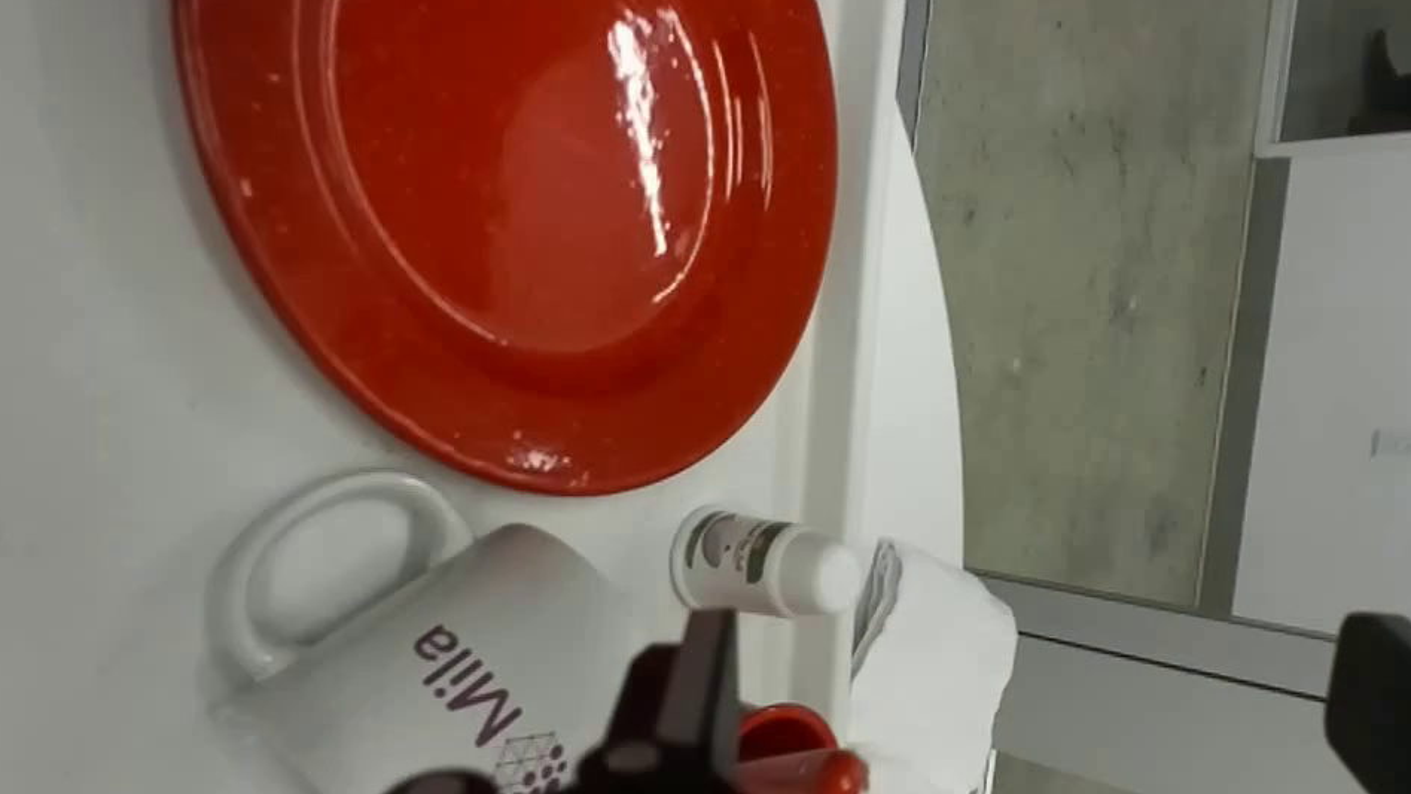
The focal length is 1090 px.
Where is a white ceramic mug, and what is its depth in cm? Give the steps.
Pixel: (469, 675)
Edges: (247, 671), (620, 601)
Apparent size = √((620 − 247)² + (671 − 601)²) = 380 px
Physical size ≈ 10.9 cm
Distance = focal length × physical size / apparent size = 1090 × 10.9 / 380 = 31.3 cm
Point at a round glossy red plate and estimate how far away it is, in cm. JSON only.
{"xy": [521, 161], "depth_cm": 35.8}
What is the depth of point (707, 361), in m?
0.42
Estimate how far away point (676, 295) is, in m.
0.42
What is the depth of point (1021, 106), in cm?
208.5
